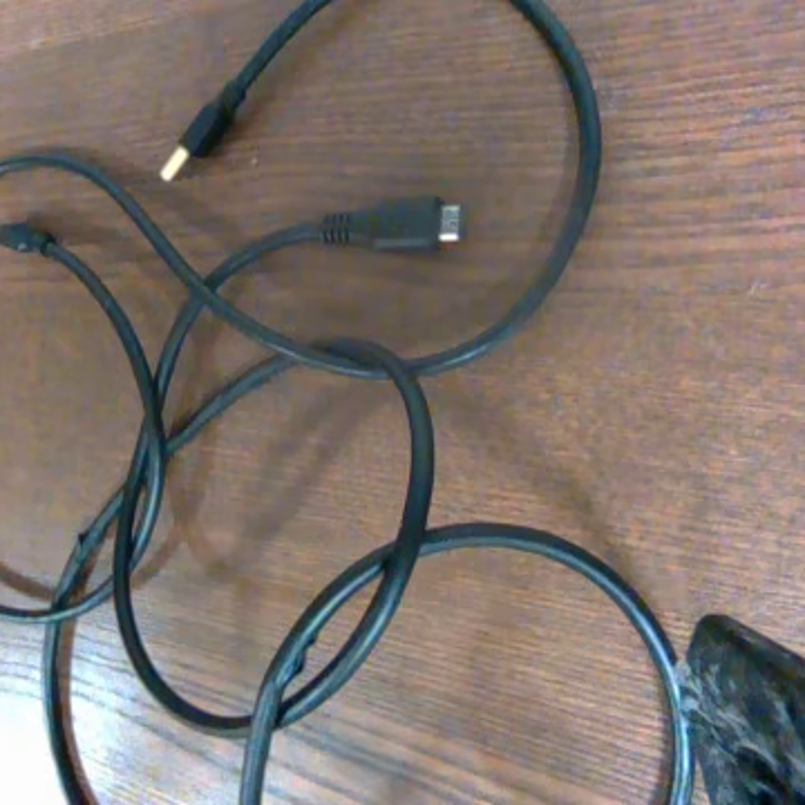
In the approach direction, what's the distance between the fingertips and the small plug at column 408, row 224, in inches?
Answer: 5.6 in
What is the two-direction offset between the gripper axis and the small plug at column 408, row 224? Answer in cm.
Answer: right: 2.3 cm and up: 2.9 cm
